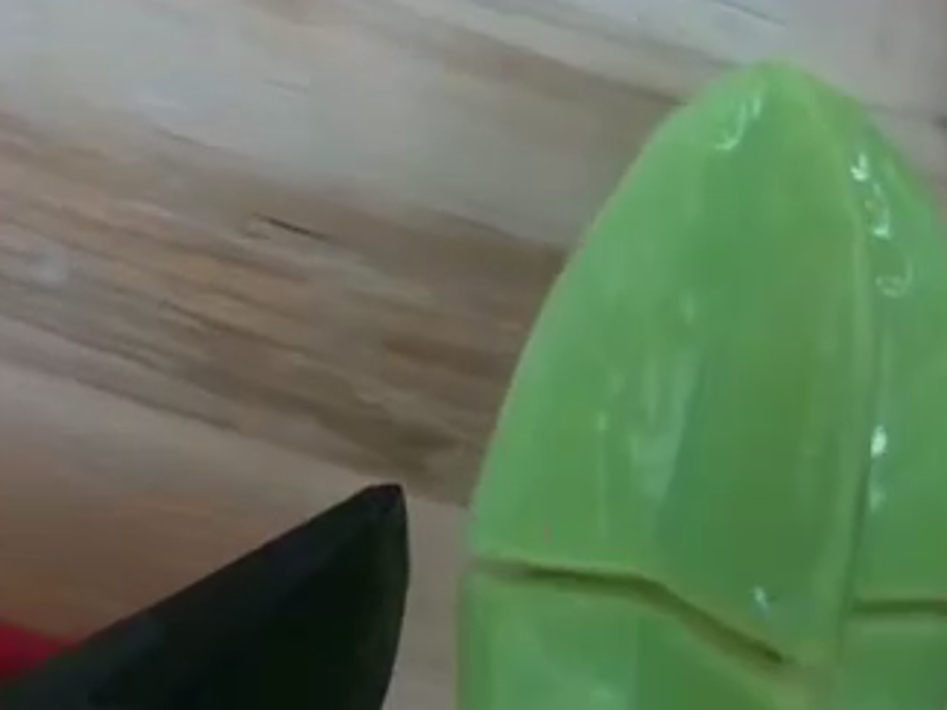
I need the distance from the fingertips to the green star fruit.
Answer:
about 29 mm
